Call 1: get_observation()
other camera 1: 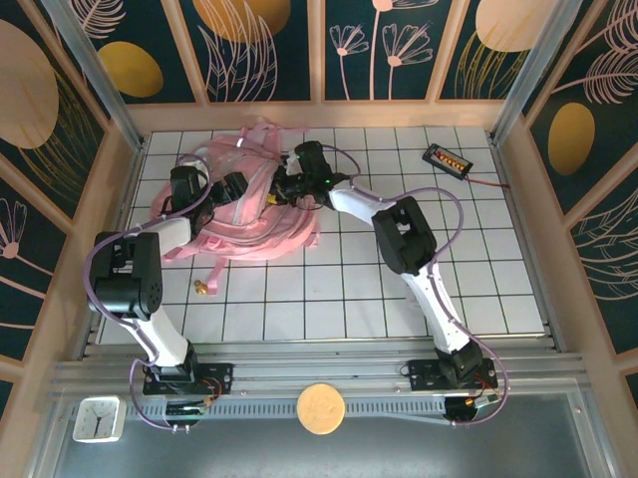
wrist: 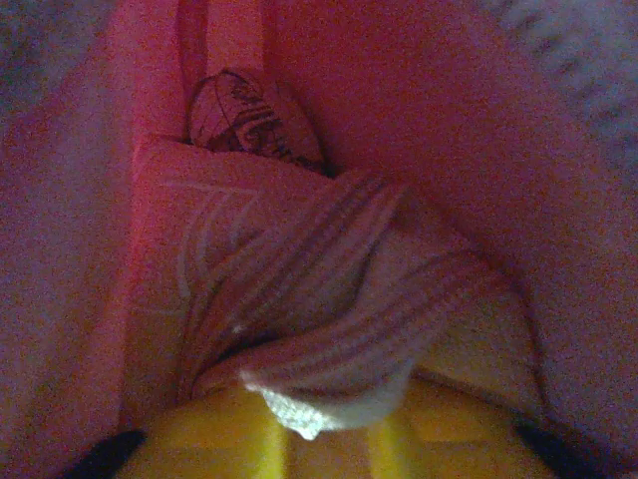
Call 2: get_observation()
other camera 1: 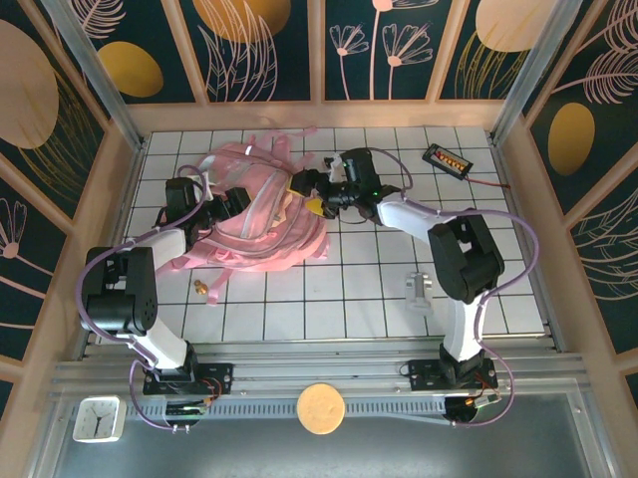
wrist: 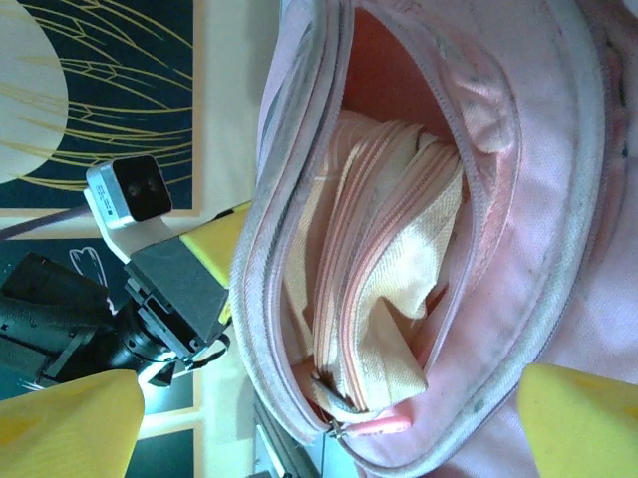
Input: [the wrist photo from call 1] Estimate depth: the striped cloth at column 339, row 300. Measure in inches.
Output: 3.3 inches from the camera.
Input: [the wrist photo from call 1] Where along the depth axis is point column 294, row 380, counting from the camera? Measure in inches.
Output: Point column 294, row 380 sits about 2.9 inches away.
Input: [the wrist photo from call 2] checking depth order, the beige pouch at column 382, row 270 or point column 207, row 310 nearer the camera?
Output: Looks like the beige pouch at column 382, row 270.
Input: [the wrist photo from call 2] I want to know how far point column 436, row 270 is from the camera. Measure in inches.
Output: About 5.3 inches.
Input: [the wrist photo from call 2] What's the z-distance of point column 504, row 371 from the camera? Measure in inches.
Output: Estimated at 5.3 inches.
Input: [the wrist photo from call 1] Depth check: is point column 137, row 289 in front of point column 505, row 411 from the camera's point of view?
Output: no
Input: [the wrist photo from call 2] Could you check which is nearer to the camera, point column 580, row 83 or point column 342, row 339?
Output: Point column 580, row 83, I think.
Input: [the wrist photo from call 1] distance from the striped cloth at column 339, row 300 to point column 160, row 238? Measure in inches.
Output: 1.8 inches or so.
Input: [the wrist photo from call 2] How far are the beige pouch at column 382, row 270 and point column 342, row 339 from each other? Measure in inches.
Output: That's roughly 1.2 inches.
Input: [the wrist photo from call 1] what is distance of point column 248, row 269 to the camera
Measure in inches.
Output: It's 3.4 inches away.
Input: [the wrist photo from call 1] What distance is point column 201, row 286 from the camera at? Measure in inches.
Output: It's roughly 3.6 inches from the lens.
